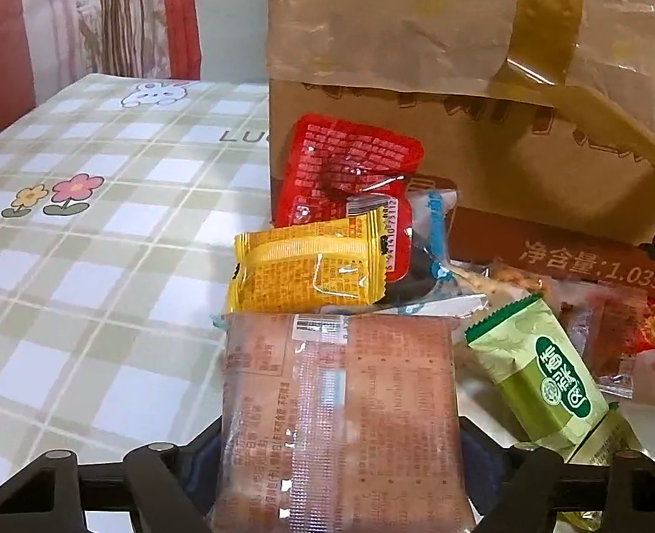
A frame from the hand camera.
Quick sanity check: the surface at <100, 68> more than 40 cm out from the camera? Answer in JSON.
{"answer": true}
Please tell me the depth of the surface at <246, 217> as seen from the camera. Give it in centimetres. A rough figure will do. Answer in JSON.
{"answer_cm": 28}
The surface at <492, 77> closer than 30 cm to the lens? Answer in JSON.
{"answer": true}
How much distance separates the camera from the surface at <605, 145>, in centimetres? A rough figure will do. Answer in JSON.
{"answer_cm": 19}
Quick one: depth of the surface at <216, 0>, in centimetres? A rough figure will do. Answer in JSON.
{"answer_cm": 99}
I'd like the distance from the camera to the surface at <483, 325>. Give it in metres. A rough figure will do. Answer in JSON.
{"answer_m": 0.18}
